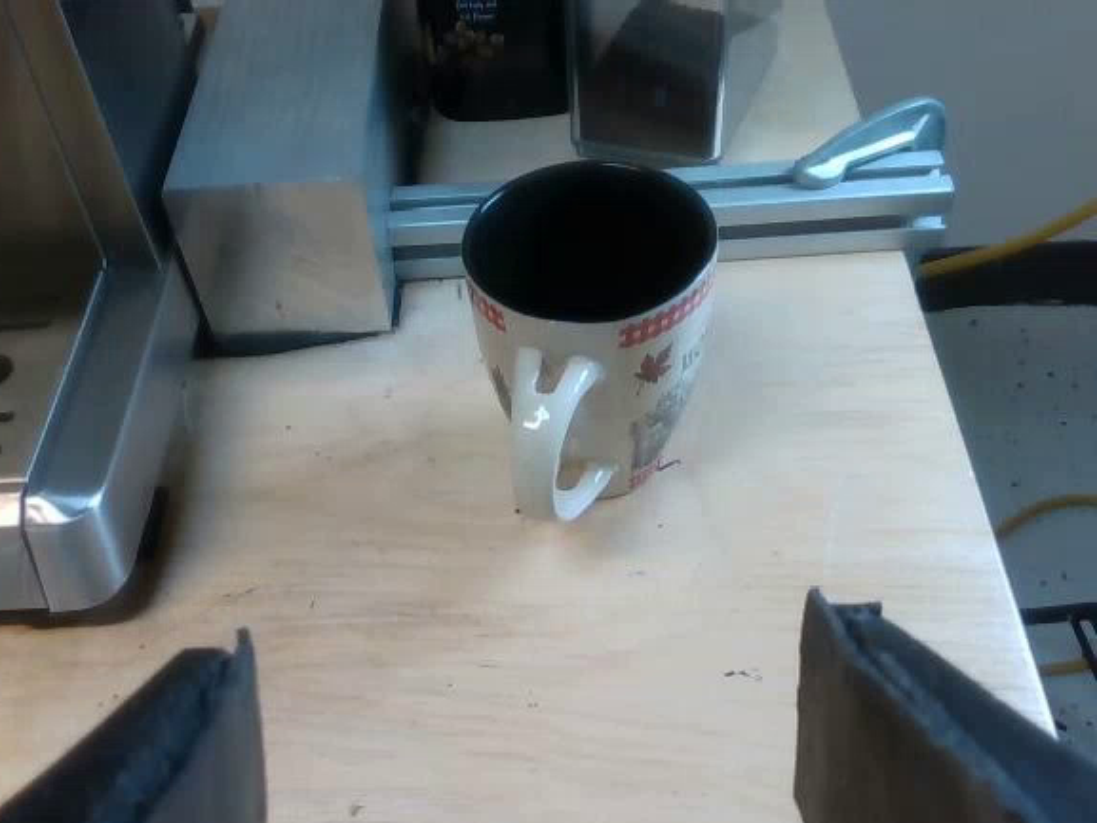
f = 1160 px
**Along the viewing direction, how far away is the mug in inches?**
approx. 15.1 in

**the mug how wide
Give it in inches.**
approx. 3.0 in

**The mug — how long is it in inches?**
approx. 4.6 in

